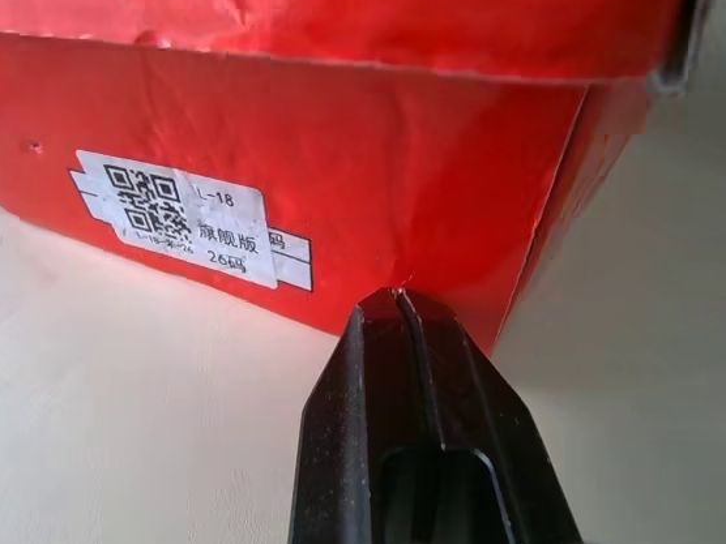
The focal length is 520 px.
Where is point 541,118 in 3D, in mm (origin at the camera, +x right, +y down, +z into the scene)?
(22, -19, 64)

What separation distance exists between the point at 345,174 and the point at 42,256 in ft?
0.371

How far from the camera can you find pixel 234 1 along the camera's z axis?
2.47 inches

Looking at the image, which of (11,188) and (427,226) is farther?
(11,188)

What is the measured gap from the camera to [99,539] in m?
0.096

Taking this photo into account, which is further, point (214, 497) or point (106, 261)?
point (106, 261)

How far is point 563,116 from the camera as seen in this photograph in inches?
2.49

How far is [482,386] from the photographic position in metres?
0.069

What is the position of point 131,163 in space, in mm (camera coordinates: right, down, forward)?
(-48, -23, 106)

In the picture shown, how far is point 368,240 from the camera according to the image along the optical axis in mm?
94

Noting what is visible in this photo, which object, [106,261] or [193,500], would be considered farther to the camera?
[106,261]

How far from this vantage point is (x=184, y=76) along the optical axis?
8.0 cm

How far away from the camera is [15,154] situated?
0.123m

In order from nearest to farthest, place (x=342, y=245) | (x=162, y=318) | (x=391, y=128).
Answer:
1. (x=391, y=128)
2. (x=342, y=245)
3. (x=162, y=318)

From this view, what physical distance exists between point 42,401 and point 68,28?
0.086m

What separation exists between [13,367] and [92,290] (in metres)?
0.027

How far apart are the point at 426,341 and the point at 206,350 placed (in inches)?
2.66

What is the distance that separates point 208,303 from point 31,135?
56 mm

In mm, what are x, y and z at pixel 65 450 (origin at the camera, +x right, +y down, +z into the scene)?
(-65, 39, 109)

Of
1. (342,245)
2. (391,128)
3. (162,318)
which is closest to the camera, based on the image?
(391,128)

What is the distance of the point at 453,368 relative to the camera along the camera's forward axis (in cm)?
7.2

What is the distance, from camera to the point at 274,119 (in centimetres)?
8.1

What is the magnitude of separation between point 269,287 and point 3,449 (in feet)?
0.223
